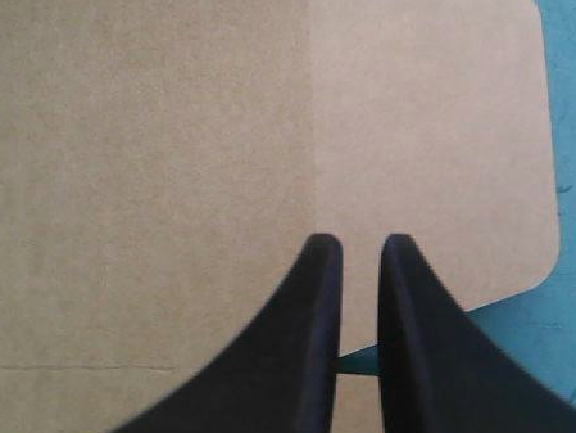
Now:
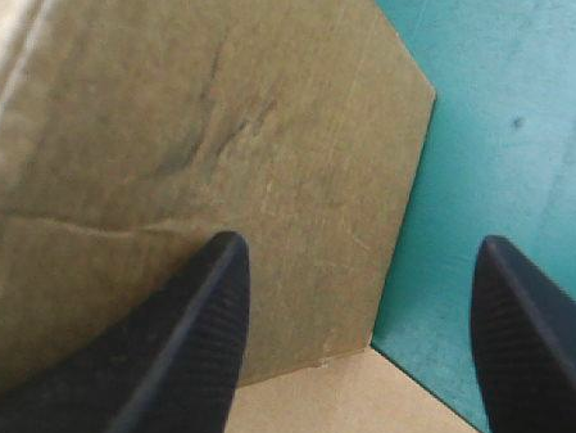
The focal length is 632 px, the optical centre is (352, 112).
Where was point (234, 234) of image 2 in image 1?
on the gripper
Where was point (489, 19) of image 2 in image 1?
out of view
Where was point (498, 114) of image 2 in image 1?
out of view
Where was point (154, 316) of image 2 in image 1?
on the gripper
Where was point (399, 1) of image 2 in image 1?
out of view
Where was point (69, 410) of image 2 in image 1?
on the gripper
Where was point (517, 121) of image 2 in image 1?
out of view
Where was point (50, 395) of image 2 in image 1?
on the gripper
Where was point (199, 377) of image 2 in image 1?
on the gripper
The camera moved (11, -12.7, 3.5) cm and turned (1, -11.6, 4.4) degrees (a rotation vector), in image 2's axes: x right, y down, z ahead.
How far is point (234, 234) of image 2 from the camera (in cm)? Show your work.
Same point in image 1: it moves with the camera, so can't triangulate
Depth ~ 11.6 cm
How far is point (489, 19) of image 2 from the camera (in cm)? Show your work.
Same point in image 1: out of view, so can't triangulate
Depth ~ 25.2 cm
